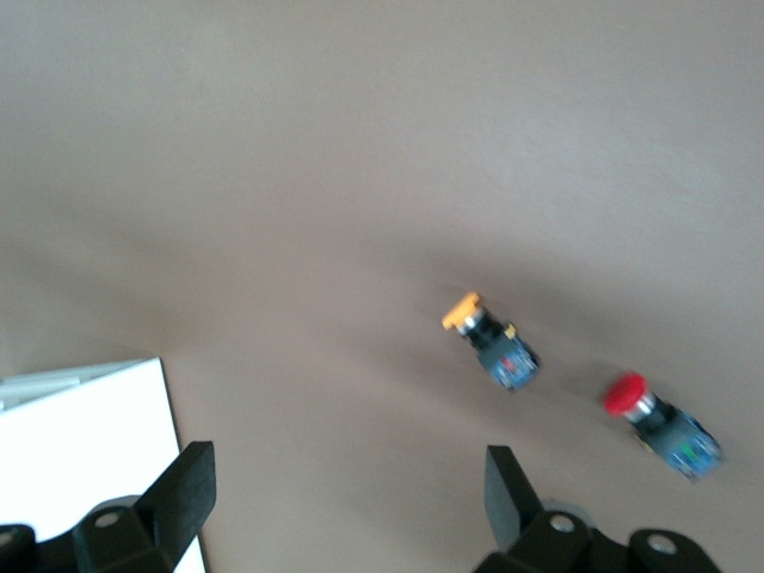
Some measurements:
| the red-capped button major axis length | 38 millimeters |
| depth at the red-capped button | 352 millimeters |
